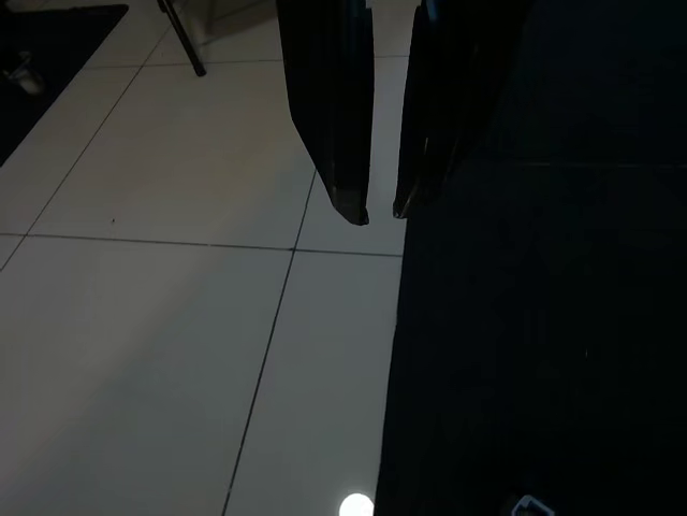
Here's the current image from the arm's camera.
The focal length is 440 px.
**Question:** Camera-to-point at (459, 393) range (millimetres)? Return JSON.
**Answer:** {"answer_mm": 453}

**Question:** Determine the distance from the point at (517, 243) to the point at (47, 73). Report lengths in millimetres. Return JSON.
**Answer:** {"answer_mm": 1074}

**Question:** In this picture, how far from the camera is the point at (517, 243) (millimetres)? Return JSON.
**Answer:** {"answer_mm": 543}

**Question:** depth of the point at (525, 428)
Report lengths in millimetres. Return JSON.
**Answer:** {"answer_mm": 422}

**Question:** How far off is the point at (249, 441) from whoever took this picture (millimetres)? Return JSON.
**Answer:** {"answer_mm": 507}

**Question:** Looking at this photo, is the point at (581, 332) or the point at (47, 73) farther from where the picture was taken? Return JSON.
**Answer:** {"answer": "point at (47, 73)"}

